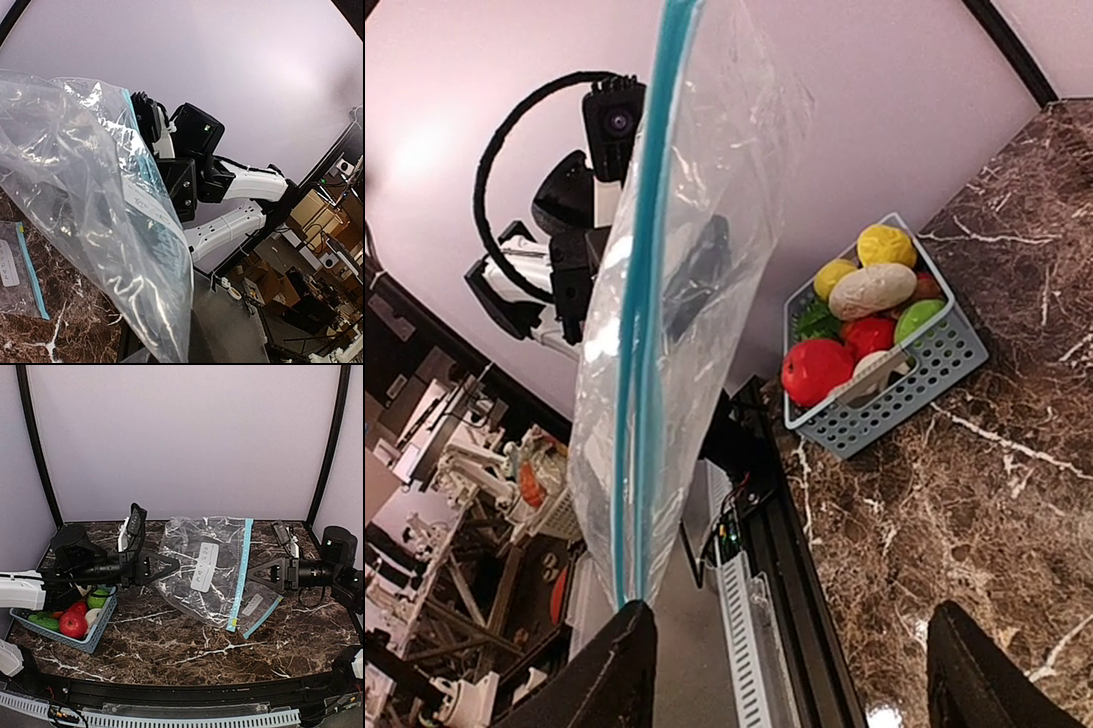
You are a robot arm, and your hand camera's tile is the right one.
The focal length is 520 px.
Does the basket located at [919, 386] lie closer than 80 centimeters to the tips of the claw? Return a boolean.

true

